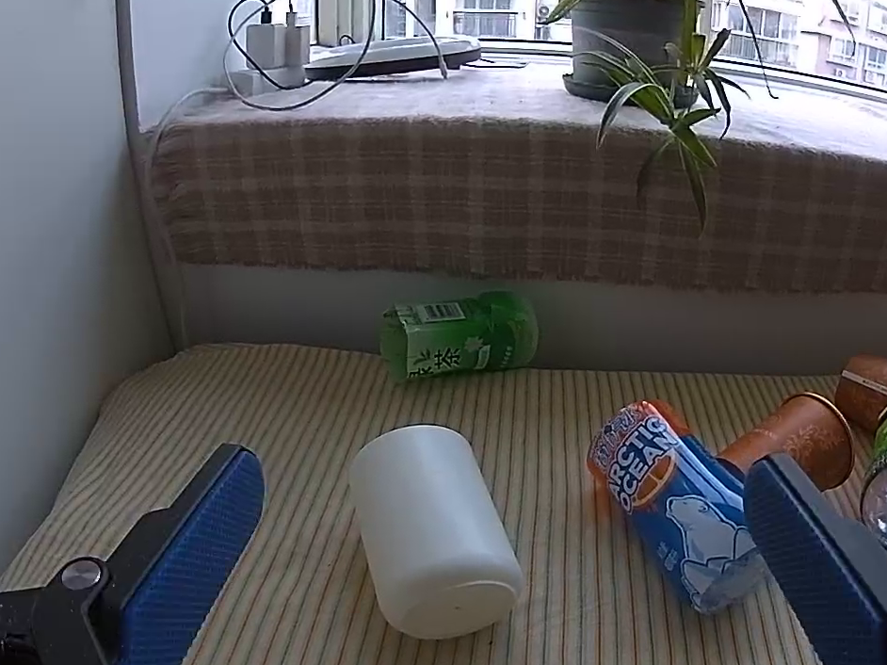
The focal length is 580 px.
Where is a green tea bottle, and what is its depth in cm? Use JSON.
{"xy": [459, 334], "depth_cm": 43.9}
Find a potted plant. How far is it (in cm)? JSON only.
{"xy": [638, 24], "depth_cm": 50.8}
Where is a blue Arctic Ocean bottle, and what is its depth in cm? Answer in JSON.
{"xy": [676, 505], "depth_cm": 27.7}
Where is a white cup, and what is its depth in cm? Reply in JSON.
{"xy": [436, 533], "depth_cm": 24.7}
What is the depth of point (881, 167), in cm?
42.8
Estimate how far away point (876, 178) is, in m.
0.431
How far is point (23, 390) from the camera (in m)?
0.311
